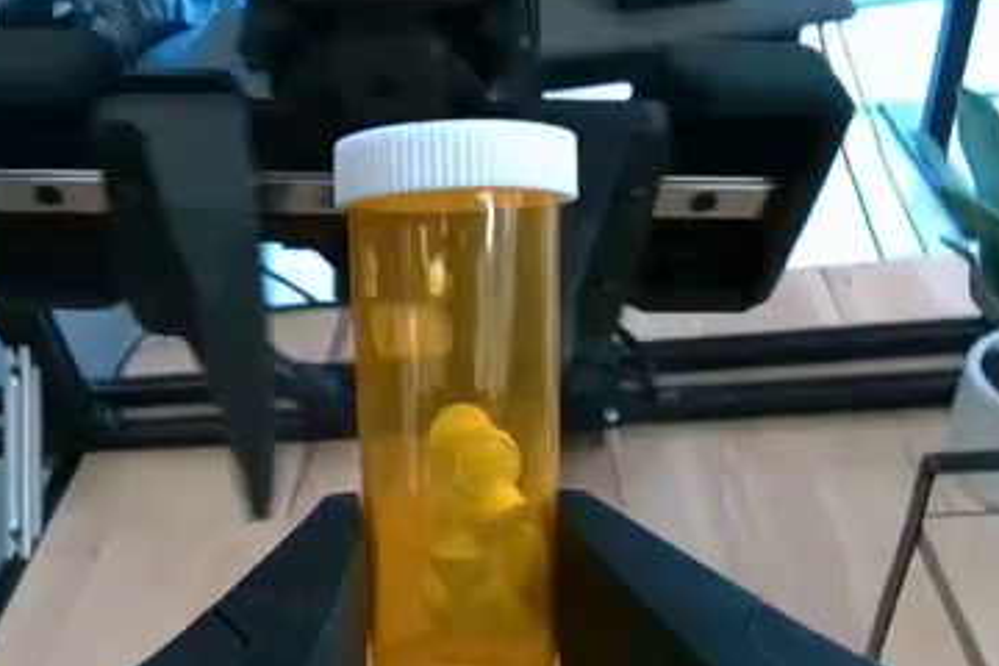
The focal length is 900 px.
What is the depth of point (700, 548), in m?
0.55
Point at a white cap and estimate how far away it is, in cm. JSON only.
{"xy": [503, 154], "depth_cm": 9.1}
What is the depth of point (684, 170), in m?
0.19
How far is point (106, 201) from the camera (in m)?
0.17
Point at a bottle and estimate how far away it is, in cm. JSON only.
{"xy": [453, 190], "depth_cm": 9.2}
